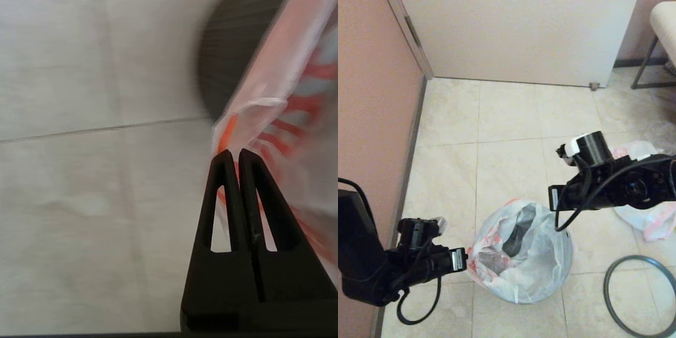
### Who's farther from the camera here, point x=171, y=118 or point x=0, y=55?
point x=171, y=118

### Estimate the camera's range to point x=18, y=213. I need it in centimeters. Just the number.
36.6

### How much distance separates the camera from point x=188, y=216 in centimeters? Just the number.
41.6

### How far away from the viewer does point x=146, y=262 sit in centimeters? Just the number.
42.9

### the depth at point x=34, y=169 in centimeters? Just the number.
35.1

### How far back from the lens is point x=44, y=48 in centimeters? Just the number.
31.0

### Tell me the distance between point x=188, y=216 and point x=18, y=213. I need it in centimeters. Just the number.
20.0

